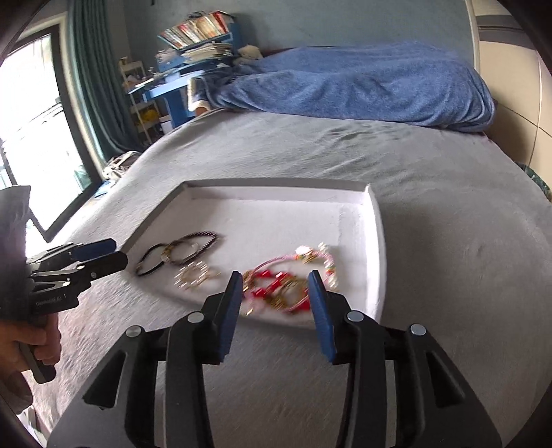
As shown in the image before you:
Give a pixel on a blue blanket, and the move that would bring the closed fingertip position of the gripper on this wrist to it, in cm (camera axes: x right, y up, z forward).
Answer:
(362,90), offset (34.2, 56.0, 51.1)

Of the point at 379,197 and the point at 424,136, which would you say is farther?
the point at 424,136

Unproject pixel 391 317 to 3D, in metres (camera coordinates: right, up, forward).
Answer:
(0.106, -0.082, 0.157)

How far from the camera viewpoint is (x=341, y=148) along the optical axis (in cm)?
43.3

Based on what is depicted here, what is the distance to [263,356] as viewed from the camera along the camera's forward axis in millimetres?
153

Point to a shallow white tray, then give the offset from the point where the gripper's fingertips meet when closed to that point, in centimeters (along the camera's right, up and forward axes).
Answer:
[376, 241], offset (9.8, 2.2, 5.8)

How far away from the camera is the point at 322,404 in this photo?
114 millimetres

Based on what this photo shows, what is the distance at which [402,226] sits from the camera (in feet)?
0.784

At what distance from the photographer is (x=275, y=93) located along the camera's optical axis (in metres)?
0.782

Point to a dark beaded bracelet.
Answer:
(197, 243)

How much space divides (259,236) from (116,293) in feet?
0.696

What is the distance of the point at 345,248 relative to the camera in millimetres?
223

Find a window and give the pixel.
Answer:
(31,145)

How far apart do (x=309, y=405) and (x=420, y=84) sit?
952mm

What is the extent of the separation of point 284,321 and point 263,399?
7.4cm

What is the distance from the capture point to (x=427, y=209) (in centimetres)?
25.5

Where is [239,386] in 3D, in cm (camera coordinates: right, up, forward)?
(-2.7, -12.9, 13.4)

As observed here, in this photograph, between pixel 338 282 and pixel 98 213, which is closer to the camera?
pixel 338 282

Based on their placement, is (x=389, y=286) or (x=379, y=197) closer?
(x=389, y=286)

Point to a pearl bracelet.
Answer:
(193, 276)

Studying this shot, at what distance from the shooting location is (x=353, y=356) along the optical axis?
0.062 m

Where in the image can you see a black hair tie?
(150,264)

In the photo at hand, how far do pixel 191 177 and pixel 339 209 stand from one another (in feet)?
1.036
